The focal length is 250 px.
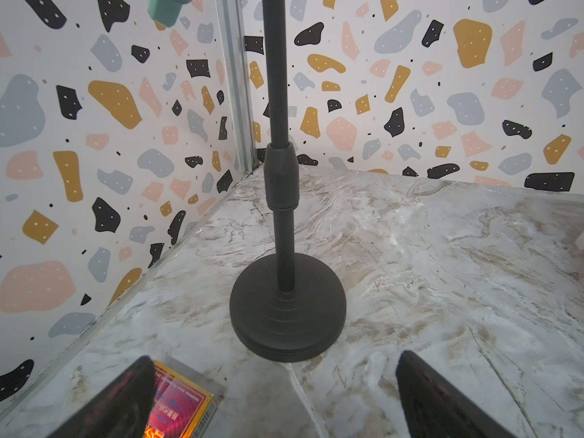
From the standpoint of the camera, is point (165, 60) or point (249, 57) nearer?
point (165, 60)

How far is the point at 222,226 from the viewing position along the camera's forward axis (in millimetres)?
353

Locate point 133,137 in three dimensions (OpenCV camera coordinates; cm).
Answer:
(-20.7, -9.9, 31.0)

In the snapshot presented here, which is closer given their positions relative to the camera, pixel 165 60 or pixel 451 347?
pixel 451 347

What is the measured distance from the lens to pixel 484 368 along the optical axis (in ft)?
0.652

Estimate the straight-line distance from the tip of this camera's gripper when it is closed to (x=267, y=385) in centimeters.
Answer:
11.7

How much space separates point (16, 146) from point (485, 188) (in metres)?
0.596

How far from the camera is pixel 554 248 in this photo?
307 mm

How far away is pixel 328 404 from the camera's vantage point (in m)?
0.178

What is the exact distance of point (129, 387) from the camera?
0.072 meters

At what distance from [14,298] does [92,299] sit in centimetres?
7.6

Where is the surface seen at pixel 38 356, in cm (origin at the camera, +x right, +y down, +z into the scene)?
(-27.0, 13.6, 23.5)

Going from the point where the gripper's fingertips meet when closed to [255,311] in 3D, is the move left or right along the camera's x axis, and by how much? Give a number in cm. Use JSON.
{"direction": "left", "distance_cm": 2.7}

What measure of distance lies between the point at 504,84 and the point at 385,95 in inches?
6.15

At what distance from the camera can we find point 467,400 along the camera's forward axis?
0.230 feet

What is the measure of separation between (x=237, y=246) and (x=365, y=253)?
16.1 cm

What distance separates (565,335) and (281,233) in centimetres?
25.5

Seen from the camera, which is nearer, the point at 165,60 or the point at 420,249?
the point at 420,249

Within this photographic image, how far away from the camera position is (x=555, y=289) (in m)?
0.259

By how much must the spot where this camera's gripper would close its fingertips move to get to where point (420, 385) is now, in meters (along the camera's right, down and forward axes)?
(0.048, -0.006, -0.013)

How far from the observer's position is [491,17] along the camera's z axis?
1.167ft

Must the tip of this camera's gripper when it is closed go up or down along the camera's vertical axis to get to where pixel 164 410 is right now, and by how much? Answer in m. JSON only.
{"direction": "down", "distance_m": 0.068}

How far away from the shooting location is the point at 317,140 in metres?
0.511

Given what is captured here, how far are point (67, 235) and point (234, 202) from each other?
0.719 ft

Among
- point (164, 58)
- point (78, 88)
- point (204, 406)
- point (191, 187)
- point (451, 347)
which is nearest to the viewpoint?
point (204, 406)

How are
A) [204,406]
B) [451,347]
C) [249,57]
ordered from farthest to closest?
[249,57] → [451,347] → [204,406]

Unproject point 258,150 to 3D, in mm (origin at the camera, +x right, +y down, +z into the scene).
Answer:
(-79, -145, 564)
